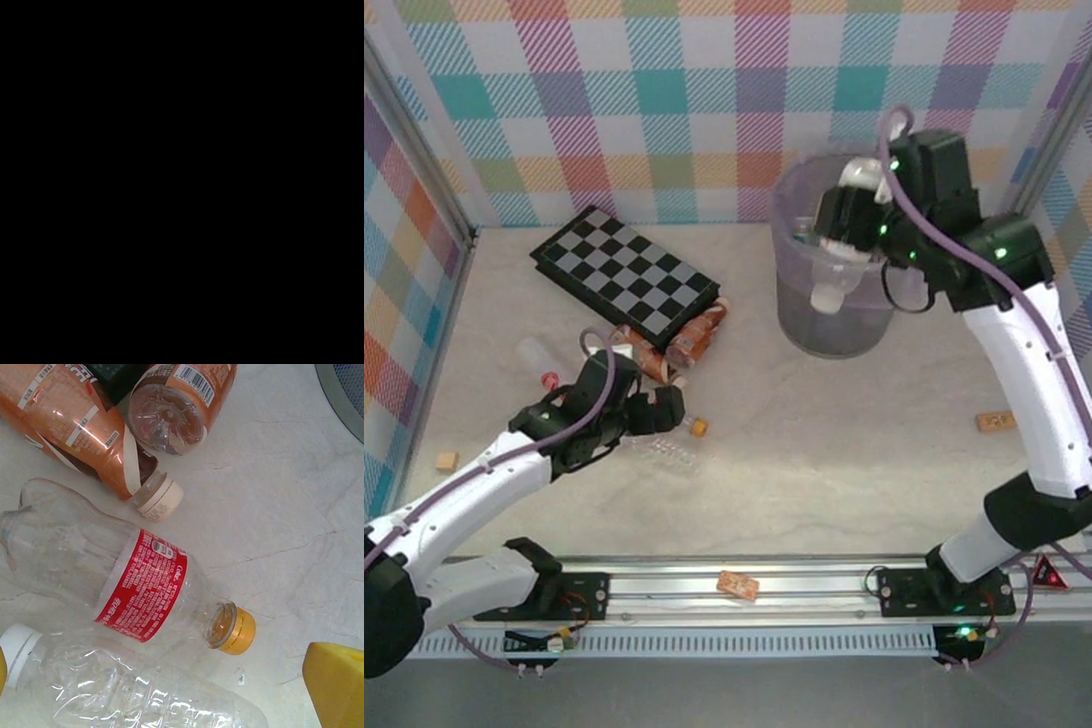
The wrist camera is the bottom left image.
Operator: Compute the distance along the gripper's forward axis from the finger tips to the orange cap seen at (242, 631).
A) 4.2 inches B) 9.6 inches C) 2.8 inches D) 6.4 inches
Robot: C)
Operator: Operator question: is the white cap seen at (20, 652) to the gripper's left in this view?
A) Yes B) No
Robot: A)
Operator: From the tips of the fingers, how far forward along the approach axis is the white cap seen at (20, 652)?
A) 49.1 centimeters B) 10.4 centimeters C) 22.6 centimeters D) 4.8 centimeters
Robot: D)
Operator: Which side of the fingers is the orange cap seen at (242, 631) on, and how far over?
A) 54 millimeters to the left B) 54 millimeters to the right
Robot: B)
